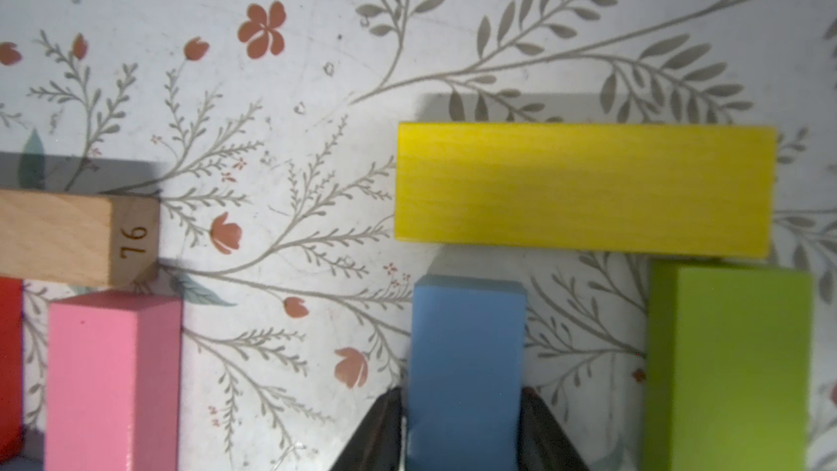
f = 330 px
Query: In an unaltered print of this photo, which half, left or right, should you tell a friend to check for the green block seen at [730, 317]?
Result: right
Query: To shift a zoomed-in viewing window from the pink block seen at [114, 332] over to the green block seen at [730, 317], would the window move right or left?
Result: right
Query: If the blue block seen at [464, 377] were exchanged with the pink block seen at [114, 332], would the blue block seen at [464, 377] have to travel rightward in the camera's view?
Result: no
